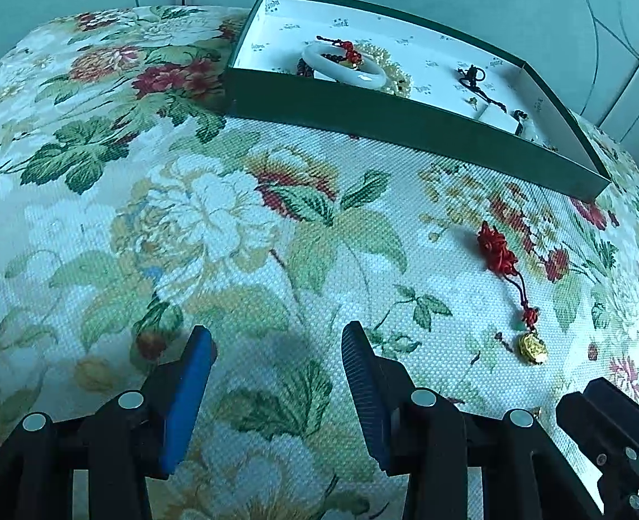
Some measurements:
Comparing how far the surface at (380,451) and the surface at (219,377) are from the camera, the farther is the surface at (219,377).
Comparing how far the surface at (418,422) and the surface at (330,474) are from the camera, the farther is the surface at (330,474).
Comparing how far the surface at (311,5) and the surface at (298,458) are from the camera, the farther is the surface at (311,5).
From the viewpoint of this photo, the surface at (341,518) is 0.10 metres away.
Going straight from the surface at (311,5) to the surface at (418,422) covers 0.38 metres.
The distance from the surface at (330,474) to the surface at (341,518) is 0.02 metres.
